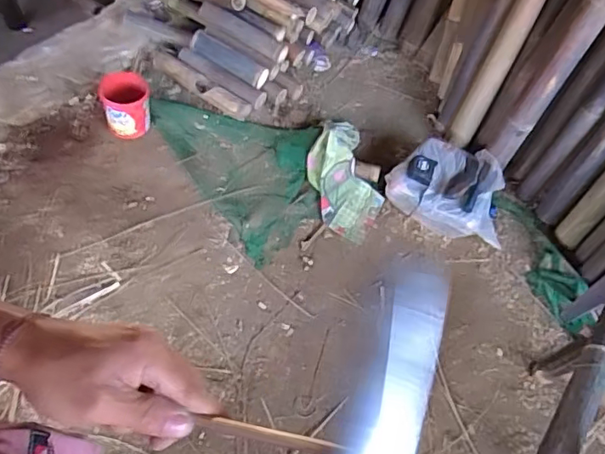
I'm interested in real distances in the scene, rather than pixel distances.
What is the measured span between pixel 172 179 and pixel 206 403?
1363 mm

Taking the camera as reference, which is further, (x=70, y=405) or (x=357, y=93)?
(x=357, y=93)

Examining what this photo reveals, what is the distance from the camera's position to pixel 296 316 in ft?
4.906

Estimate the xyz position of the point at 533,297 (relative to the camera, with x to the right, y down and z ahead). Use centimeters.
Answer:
(68.4, 20.8, 163.1)

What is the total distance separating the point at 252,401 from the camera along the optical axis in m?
1.366

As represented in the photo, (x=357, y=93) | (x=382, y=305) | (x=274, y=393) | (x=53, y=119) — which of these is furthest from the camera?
(x=357, y=93)

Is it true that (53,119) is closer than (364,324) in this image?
No

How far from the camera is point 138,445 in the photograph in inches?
50.63

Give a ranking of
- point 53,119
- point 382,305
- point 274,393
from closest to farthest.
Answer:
point 274,393 → point 382,305 → point 53,119

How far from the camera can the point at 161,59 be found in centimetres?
183.8

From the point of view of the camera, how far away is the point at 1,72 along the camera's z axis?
1680mm

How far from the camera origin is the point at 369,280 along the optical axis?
1581 millimetres

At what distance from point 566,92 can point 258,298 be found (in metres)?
1.099

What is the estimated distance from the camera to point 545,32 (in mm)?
1606

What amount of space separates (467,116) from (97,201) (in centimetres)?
116.8

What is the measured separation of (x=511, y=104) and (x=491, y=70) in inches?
5.68

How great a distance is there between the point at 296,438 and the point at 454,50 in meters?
1.775

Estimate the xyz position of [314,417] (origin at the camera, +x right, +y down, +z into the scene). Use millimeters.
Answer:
(30, 467, 1349)

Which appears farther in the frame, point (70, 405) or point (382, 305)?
point (382, 305)

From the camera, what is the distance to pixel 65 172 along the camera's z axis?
1615mm

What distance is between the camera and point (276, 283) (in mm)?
1540

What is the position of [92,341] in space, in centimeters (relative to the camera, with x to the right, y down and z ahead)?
(-12.7, 6.9, 33.2)

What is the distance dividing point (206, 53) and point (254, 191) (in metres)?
0.526
